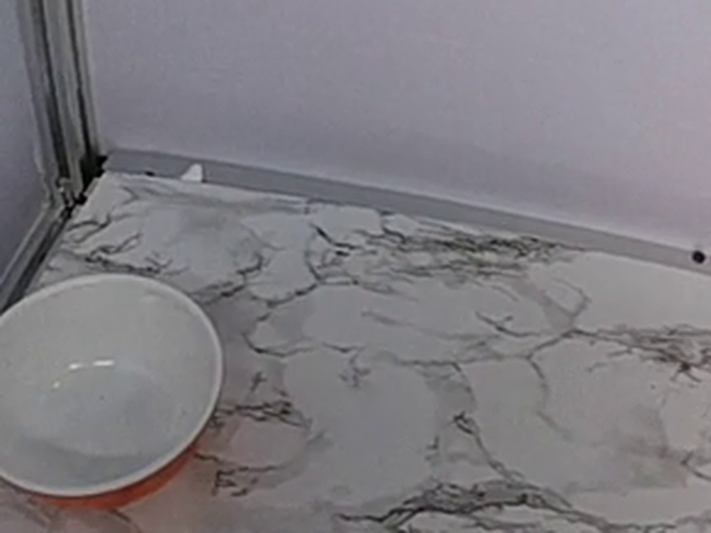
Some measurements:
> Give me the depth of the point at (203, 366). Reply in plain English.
35.5 cm from the camera.
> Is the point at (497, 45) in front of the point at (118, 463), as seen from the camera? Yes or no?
no
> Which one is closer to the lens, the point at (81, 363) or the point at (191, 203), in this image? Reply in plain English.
The point at (81, 363).
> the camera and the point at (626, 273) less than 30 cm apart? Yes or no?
no
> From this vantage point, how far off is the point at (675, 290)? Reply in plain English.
It's about 47.8 cm away.
